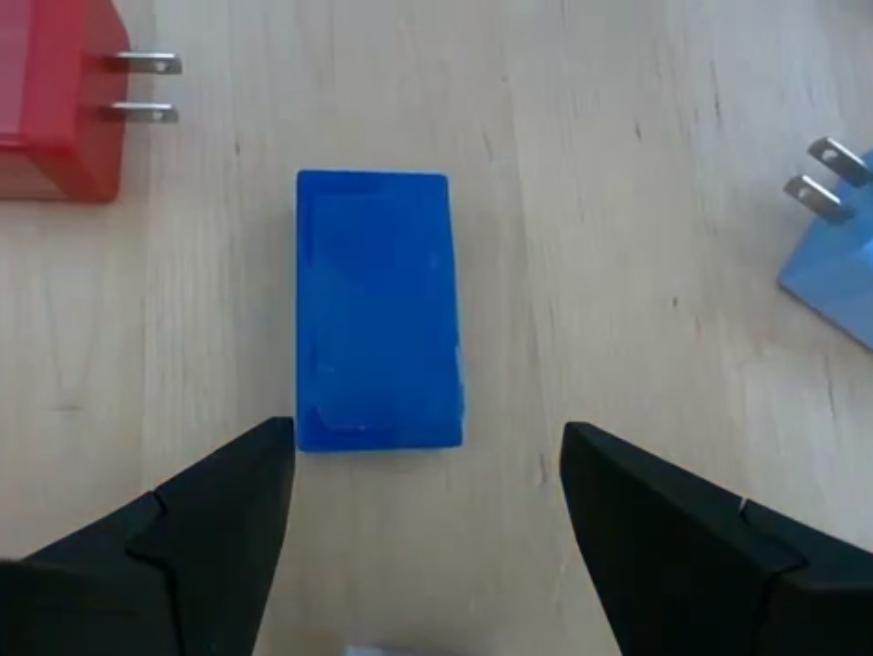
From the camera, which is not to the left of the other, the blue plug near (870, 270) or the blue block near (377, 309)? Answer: the blue plug
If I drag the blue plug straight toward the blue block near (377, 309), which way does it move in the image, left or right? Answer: left
